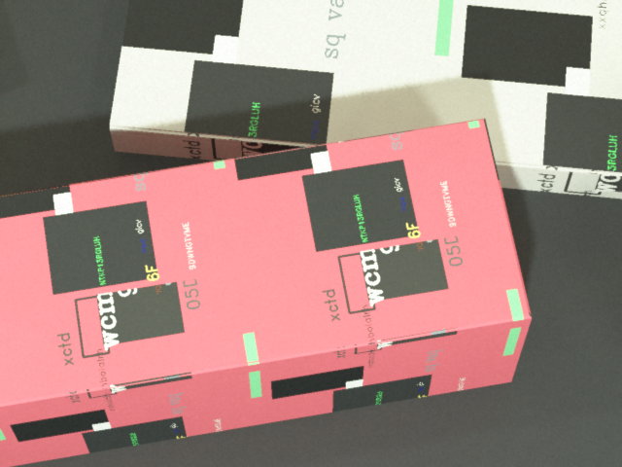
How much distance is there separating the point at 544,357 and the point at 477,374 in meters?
0.033

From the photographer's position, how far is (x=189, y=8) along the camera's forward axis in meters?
0.714

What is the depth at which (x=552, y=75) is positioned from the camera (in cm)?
70.3

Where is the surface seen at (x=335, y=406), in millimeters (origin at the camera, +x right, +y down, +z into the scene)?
(9, 61, 669)

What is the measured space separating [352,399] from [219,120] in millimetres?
116

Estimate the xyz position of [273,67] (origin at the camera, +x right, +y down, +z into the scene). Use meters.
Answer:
(-0.014, -0.062, 0.704)

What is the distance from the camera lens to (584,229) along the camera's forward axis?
70.3 centimetres

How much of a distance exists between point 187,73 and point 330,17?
0.193 feet

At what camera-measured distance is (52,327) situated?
61.4cm

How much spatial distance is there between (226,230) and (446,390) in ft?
0.351

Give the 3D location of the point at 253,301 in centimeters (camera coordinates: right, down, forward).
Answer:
(-1.9, 2.2, 61.8)

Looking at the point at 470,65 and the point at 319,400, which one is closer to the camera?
the point at 319,400

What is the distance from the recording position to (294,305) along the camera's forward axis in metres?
0.617

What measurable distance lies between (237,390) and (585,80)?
0.182m

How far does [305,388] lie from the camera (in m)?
0.644

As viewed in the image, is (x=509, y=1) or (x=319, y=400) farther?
(x=509, y=1)

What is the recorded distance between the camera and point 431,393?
0.675 metres

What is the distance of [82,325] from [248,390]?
0.062m

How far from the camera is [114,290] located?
61.9 cm

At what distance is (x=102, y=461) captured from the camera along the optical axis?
2.195ft
